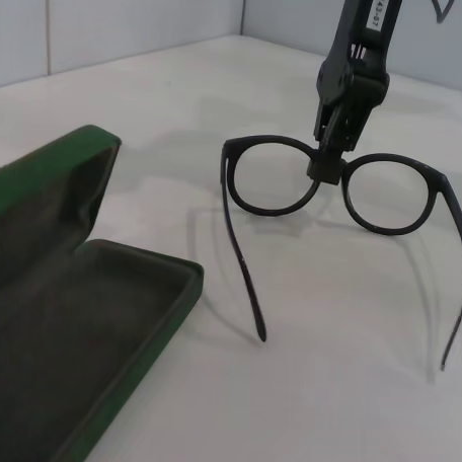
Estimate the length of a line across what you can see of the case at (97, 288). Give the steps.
Real size ≈ 13.4 cm
Edge pixels: (97, 128), (97, 442)
Apparent size = 442 - 128 = 314 px
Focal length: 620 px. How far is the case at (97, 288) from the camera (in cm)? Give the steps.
Depth = focal length * real size / apparent size = 620 * 13.4 / 314 = 26.5 cm
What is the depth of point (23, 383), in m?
0.23
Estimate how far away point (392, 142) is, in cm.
59.4
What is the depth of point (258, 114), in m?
0.59
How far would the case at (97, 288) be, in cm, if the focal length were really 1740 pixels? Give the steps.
Depth = focal length * real size / apparent size = 1740 * 13.4 / 314 = 74.3 cm
